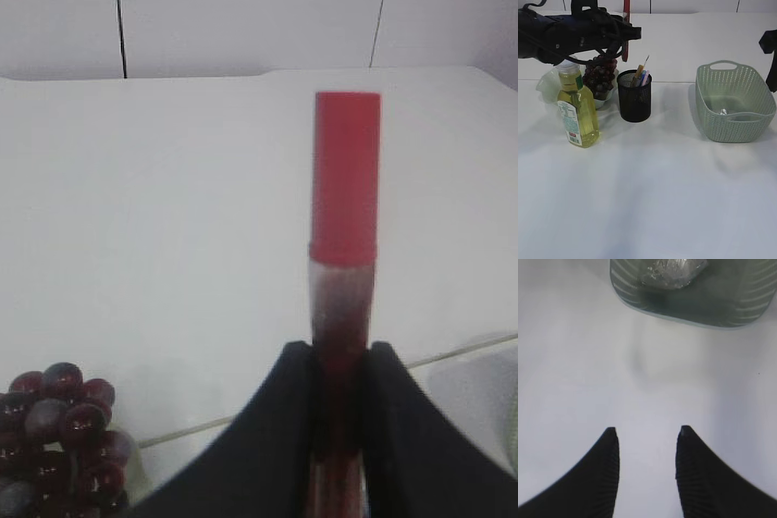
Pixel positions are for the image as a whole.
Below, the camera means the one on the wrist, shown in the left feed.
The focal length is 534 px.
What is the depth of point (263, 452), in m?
0.076
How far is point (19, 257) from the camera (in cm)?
44.2
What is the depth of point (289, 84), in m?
0.810
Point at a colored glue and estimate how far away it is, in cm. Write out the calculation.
Location: (344, 215)
Endpoints: (311, 304), (369, 306)
Apparent size = sqrt((369 - 311)**2 + (306 - 304)**2) = 58 px
Physical size ~ 1.1 cm
Depth = focal length * physical size / apparent size = 534 * 1.1 / 58 = 10.1 cm
